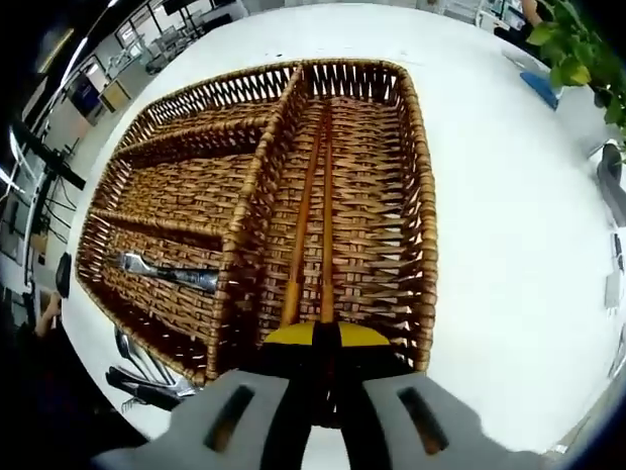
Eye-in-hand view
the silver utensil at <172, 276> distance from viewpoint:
145 mm
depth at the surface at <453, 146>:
152 mm
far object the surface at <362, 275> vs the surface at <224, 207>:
the surface at <224, 207>
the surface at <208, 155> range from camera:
177 mm
